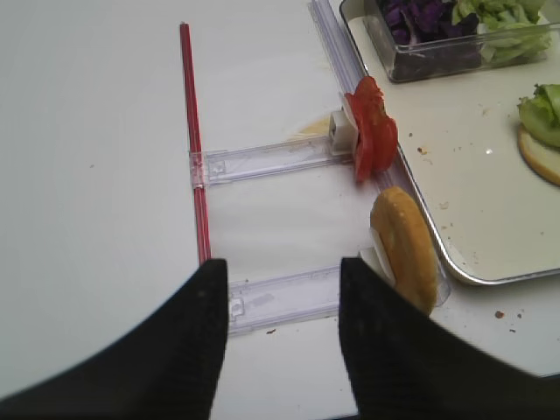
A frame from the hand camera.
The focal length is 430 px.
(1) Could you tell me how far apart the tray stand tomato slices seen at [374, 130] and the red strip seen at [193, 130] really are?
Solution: 18 cm
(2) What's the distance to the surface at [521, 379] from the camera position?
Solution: 6 cm
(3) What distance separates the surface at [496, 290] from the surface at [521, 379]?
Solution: 30 cm
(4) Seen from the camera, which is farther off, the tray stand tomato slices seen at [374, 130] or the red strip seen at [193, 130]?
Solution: the red strip
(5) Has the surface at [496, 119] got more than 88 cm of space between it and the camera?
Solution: no
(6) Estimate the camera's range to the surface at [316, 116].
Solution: 43 cm
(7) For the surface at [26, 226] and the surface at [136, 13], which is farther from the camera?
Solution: the surface at [136, 13]
